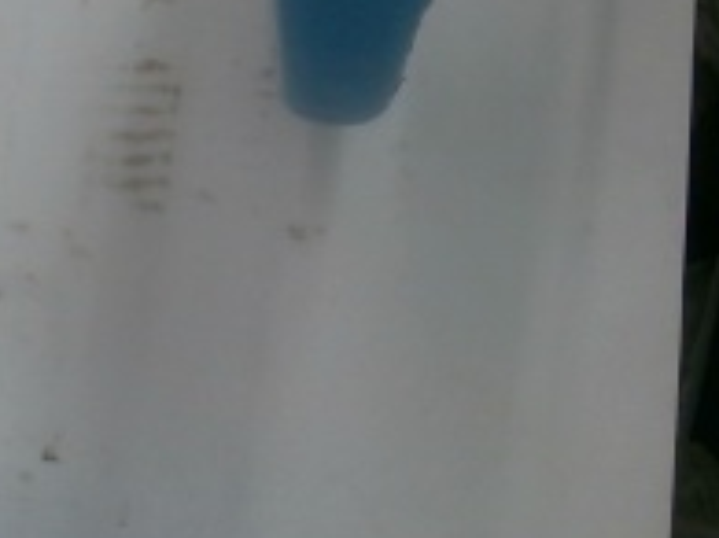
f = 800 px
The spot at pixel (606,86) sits 37 centimeters from the camera.
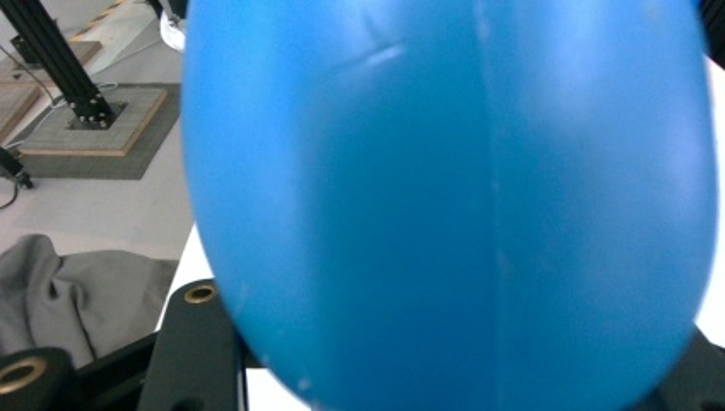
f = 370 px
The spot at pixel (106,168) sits 132 centimeters from the camera.
